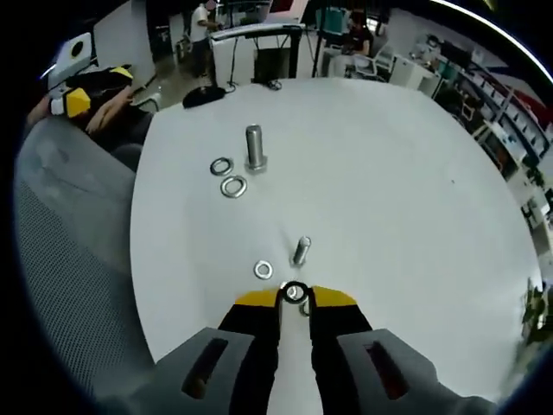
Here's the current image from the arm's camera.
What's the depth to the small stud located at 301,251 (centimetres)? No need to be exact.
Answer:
About 15 cm
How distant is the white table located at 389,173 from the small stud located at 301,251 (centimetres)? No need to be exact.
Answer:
About 22 cm
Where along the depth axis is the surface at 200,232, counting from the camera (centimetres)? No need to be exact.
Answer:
About 20 cm
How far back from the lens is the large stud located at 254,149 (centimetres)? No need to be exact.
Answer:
About 22 cm
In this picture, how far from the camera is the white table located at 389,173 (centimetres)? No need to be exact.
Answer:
About 27 cm
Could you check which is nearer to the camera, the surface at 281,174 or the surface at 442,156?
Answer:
The surface at 281,174
